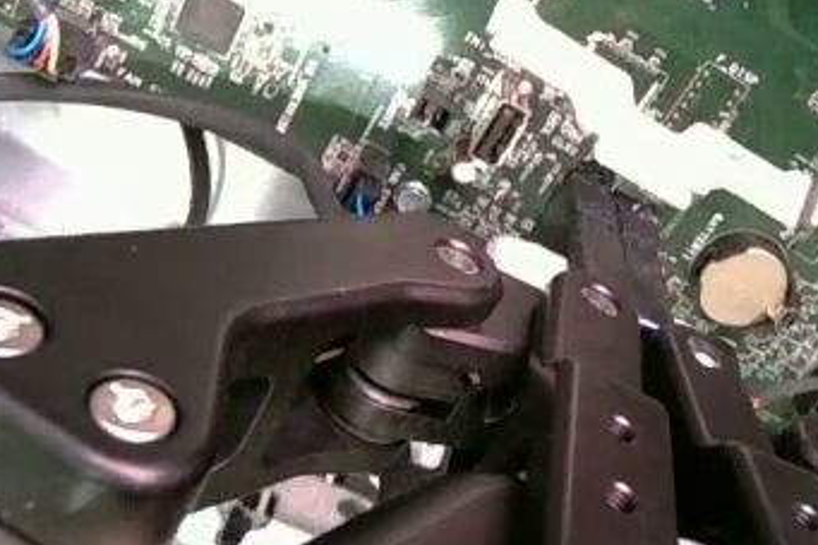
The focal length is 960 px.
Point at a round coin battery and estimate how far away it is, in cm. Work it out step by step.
Location: (740, 284)
Endpoints: (694, 280), (790, 280)
Size in the image = 790 - 694 = 96 px
Real size ≈ 2.1 cm
Depth = focal length · real size / size in the image = 960 · 2.1 / 96 = 21.0 cm
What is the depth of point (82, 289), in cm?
7.9
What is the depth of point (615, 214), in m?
0.155
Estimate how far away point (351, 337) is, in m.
0.103
